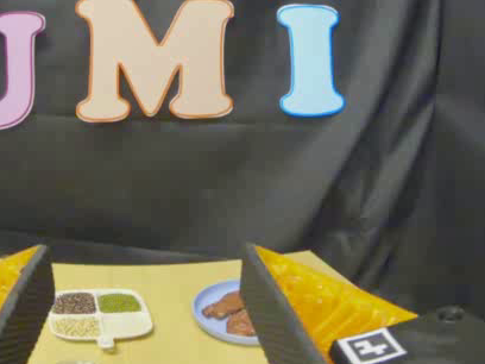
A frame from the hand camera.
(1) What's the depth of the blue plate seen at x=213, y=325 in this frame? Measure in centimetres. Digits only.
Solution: 56
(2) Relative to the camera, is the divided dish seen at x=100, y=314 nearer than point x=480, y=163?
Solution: yes
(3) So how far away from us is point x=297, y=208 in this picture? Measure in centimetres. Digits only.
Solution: 90
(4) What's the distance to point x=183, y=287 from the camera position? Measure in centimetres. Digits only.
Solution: 67
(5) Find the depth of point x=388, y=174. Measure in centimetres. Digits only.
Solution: 92
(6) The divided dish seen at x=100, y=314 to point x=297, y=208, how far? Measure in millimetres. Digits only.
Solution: 515
